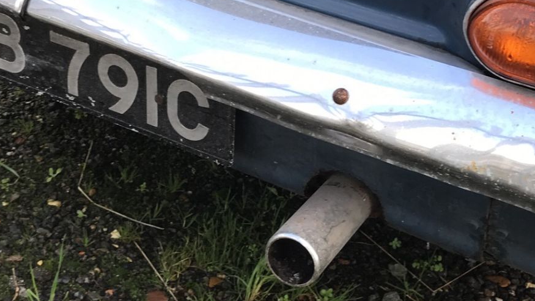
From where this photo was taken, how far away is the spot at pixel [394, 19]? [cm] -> Approx. 116.3 centimetres.
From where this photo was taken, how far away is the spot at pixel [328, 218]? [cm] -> Approx. 119.2 centimetres.
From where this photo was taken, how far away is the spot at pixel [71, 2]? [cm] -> Approx. 119.6 centimetres.
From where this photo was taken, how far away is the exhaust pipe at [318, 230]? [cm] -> Approx. 117.2 centimetres.
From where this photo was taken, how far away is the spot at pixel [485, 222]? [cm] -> Approx. 120.4 centimetres.
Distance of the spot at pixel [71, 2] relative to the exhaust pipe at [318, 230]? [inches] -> Approx. 13.9 inches.
